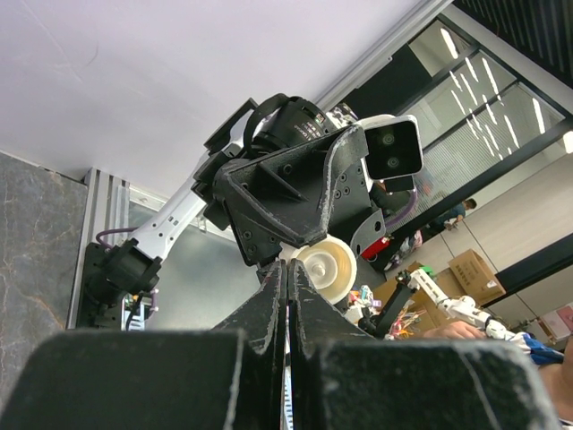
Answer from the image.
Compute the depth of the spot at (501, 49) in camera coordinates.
381 cm
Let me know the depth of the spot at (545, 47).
326 cm
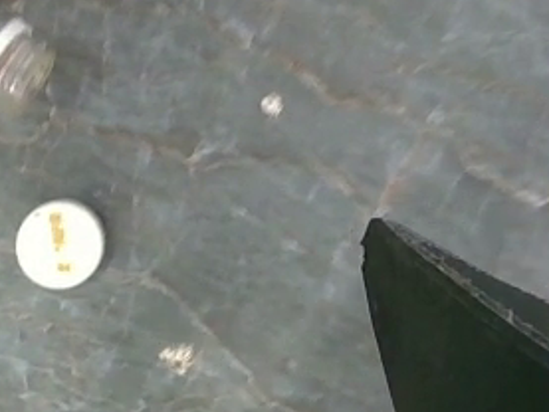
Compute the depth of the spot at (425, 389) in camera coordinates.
13 cm
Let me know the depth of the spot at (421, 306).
13 cm
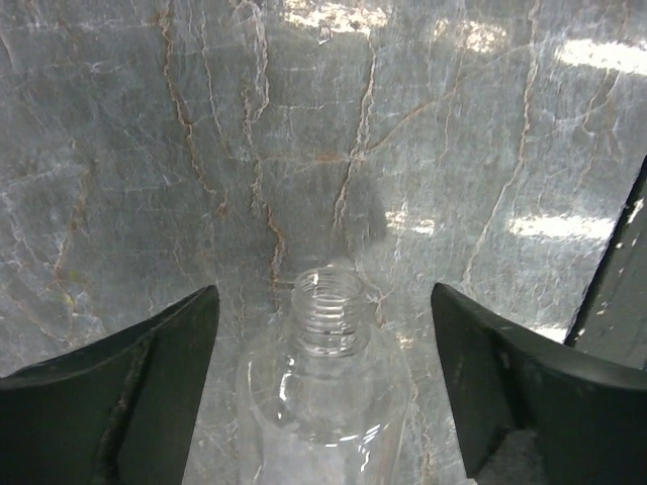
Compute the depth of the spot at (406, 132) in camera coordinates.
16 cm
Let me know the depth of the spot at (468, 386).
11 cm
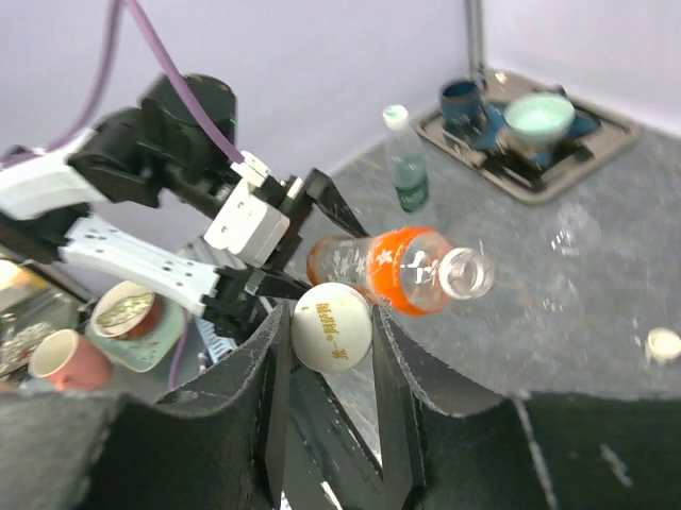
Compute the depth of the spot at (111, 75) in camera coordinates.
64 cm
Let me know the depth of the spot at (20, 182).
43 cm
